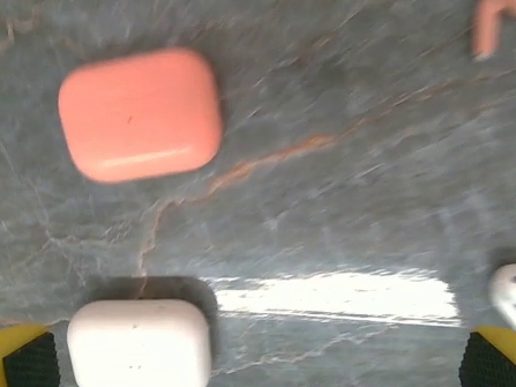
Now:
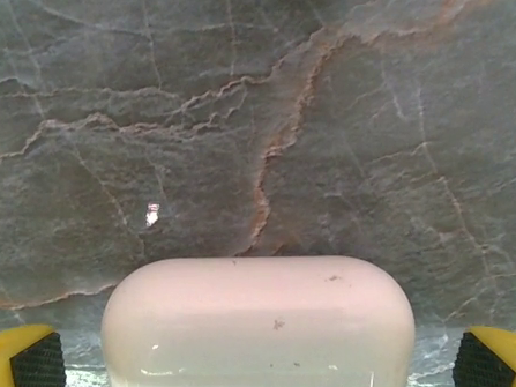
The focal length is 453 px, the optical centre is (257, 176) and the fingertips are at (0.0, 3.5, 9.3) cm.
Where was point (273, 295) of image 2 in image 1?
[135, 314]
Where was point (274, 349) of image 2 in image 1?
[133, 338]
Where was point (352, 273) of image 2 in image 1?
[174, 305]
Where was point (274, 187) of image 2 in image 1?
[147, 267]
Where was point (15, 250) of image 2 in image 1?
[36, 297]
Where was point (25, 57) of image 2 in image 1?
[43, 213]
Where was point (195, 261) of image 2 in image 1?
[110, 300]
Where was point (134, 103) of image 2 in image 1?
[86, 230]
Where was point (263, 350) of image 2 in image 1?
[129, 339]
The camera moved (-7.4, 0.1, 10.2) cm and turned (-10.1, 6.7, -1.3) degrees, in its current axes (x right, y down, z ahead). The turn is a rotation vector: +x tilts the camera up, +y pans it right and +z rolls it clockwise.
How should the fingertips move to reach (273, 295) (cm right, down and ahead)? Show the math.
Same point in image 1: (135, 314)
Lens distortion: small
With the camera's turn undone = (135, 314) rotated by (10.1, -6.7, 1.3) degrees = (79, 231)
Parallax in x = 79 - 273 = -194 px
Pixels from centre = 79 - 257 = -178 px
Depth = (focal length * move right - pixels from centre * move ahead) / parallax = (453 * (-7.4) - (-178) * 10.2) / (-194) = (-3352.2 - (-1815.6)) / (-194) = -1536.6 / (-194) = 7.9 cm
Right of the camera = (x - centre x) * depth / focal length = (273 - 257) * 7.9 / 453 = 0.3 cm
Down from the camera = (y - centre y) * depth / focal length = (295 - 176) * 7.9 / 453 = 2.1 cm
From the fingertips = (right, down, depth) - fingertips = (0.3, 2.1, 7.9) - (0.0, 3.5, 9.3) = (0.3, -1.4, -1.4) cm
Between the fingers? no
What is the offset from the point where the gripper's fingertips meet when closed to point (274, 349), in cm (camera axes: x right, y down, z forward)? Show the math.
Same point in image 1: (133, 338)
Lens distortion: small
With the camera's turn undone = (133, 338) rotated by (10.1, -6.7, 1.3) degrees = (78, 253)
Parallax in x = 78 - 274 = -196 px
Pixels from centre = 78 - 257 = -179 px
Depth = (focal length * move right - pixels from centre * move ahead) / parallax = (453 * (-7.4) - (-179) * 10.2) / (-196) = (-3352.2 - (-1825.8)) / (-196) = -1526.4 / (-196) = 7.8 cm
Right of the camera = (x - centre x) * depth / focal length = (274 - 257) * 7.8 / 453 = 0.3 cm
Down from the camera = (y - centre y) * depth / focal length = (349 - 176) * 7.8 / 453 = 3.0 cm
From the fingertips = (right, down, depth) - fingertips = (0.3, 3.0, 7.8) - (0.0, 3.5, 9.3) = (0.3, -0.5, -1.5) cm
Between the fingers? maybe
